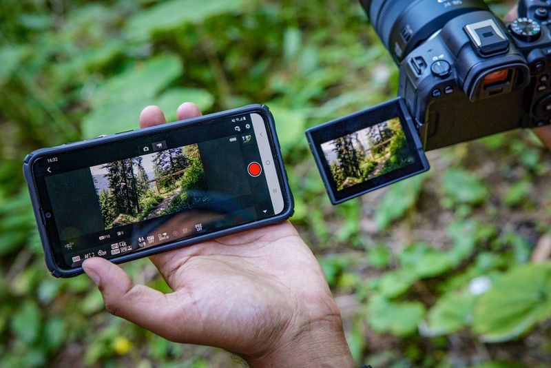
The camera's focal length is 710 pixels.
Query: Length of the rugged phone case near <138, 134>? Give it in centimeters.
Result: 16.3 cm or so.
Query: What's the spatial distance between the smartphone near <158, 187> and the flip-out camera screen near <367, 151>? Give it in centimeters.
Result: Somewhere around 14.1 cm.
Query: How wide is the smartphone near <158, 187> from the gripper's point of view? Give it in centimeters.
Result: Close to 7.9 cm.
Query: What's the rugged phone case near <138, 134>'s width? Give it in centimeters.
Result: It measures about 7.9 cm.
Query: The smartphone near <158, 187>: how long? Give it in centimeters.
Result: Best guess, 16.6 cm.
